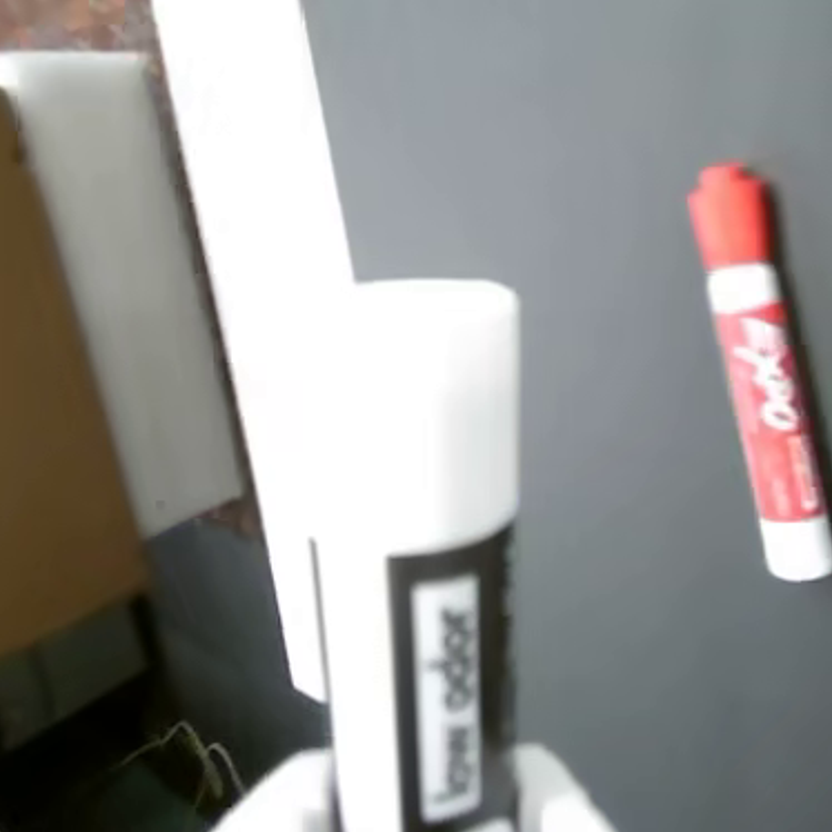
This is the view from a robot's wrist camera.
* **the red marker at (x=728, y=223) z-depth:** 22 centimeters
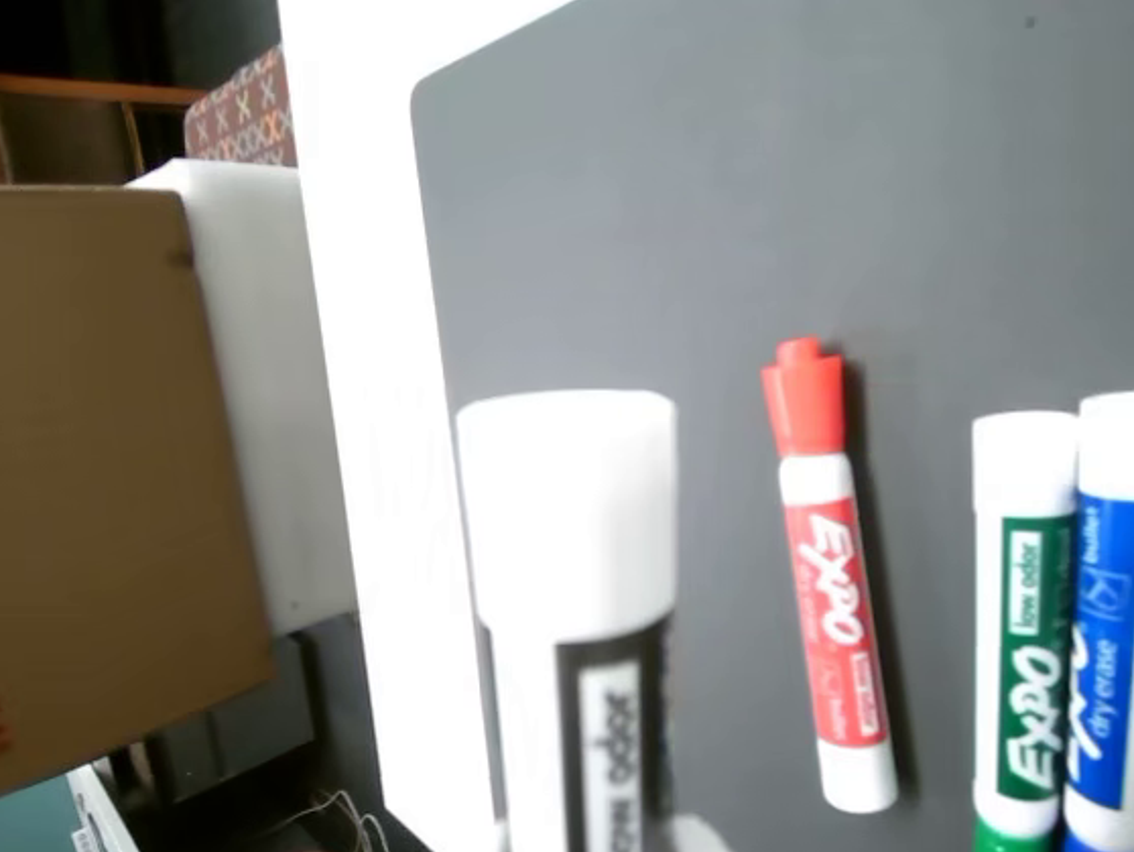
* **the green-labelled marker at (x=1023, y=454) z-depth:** 14 centimeters
